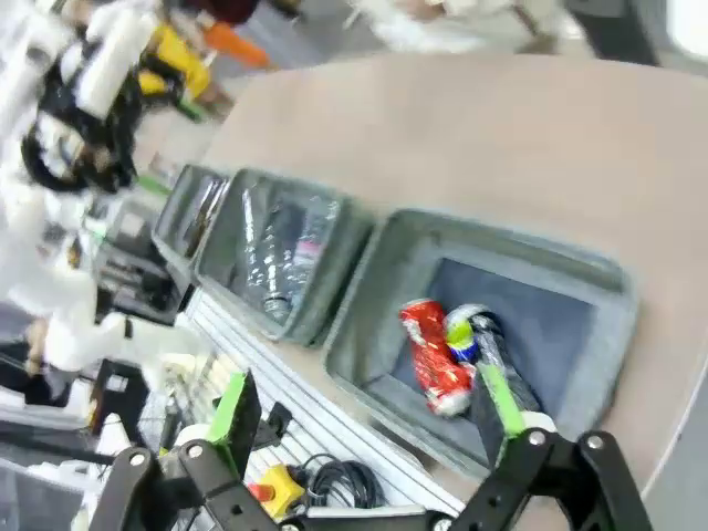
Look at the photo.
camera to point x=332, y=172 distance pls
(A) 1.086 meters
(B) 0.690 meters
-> (B)
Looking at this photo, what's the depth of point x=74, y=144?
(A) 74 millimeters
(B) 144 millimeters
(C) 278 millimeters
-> (C)
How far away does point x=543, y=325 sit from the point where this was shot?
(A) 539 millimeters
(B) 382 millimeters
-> (B)
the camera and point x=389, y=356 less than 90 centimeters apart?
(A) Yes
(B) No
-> (A)
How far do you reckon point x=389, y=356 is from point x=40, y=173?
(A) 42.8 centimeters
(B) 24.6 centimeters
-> (A)
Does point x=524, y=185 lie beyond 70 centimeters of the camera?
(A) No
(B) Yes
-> (A)
